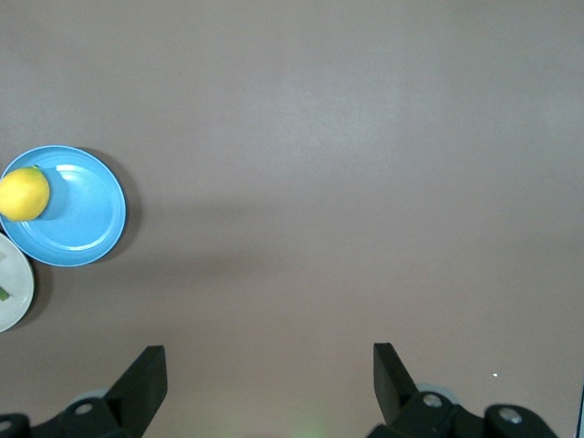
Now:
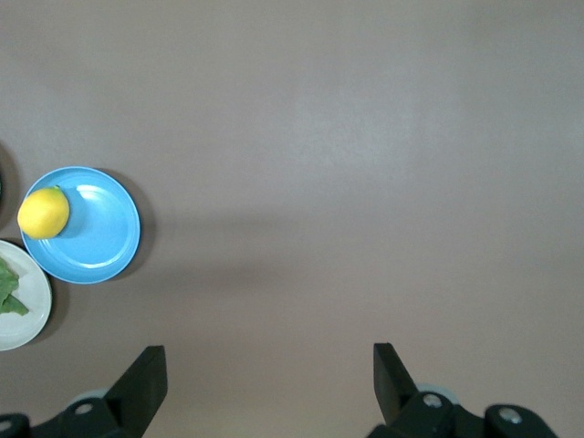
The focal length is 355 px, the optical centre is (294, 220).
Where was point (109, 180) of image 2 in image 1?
[92, 159]
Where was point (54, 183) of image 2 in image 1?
[32, 163]
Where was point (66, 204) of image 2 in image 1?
[46, 185]
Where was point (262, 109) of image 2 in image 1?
[248, 86]
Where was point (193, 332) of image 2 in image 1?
[182, 313]
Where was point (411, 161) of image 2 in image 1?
[397, 140]
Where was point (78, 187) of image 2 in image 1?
[59, 167]
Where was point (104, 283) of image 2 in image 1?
[89, 266]
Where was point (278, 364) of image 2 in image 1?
[268, 342]
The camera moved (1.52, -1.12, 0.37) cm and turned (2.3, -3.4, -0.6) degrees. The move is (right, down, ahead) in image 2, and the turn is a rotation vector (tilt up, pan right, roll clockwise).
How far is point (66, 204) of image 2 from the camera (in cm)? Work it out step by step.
In image 1: (46, 185)
Lens distortion: small
Without the rotation = (46, 185) rotated by (-2.3, 3.4, 0.6) degrees = (77, 198)
Disparity in x = 77 - 66 = 11 px
Pixels from centre = 77 - 294 = -217 px
Depth = (focal length × move right - pixels from centre × move ahead) / disparity = (355 × 1.52 - (-217) × 0.37) / 11 = (539.6 - (-80.29)) / 11 = 619.89 / 11 = 56.4 cm
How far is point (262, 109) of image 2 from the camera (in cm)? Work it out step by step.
In image 1: (248, 86)
Lens distortion: small
Without the rotation = (248, 86) rotated by (-2.3, 3.4, 0.6) degrees = (271, 102)
Disparity in x = 271 - 262 = 9 px, too small to triangulate
Estimated depth ≈ 58.4 cm
